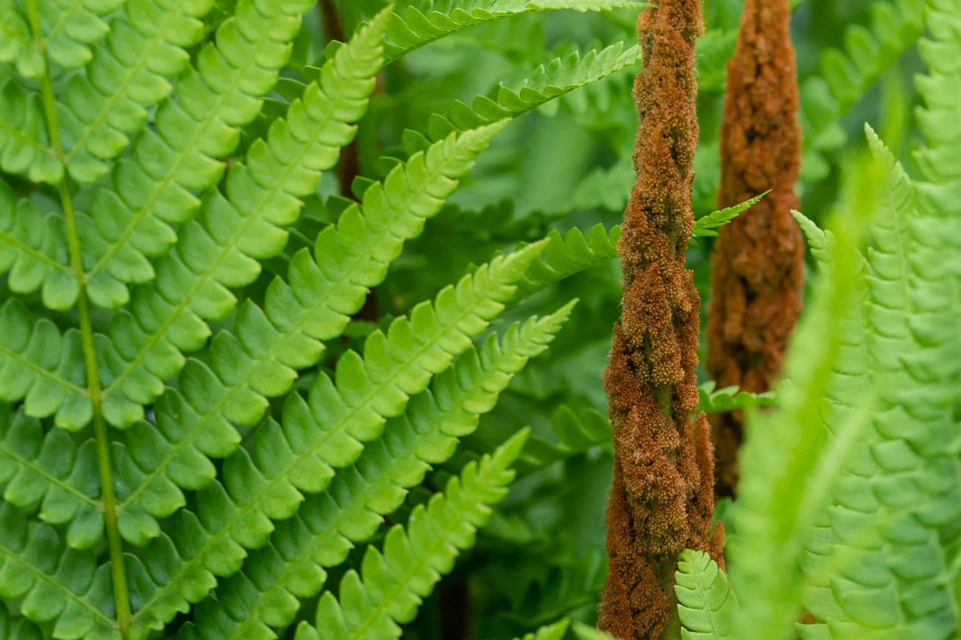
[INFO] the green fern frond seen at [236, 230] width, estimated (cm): 1.7
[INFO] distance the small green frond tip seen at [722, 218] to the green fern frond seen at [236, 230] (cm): 9.6
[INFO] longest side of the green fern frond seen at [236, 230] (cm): 9.4
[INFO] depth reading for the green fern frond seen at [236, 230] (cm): 28.8
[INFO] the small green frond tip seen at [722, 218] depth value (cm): 30.2
